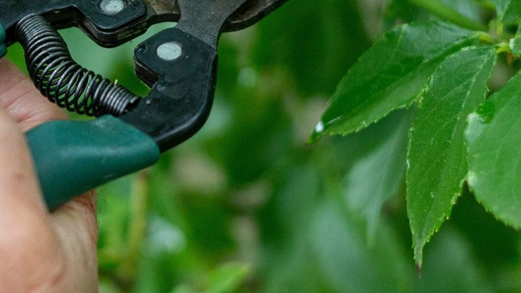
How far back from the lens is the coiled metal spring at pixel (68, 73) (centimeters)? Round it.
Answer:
36cm
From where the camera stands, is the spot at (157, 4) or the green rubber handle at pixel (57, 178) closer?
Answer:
The green rubber handle at pixel (57, 178)
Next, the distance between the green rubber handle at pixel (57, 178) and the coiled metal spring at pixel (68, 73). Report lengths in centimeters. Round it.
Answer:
4cm
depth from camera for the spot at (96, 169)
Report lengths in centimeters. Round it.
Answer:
32cm
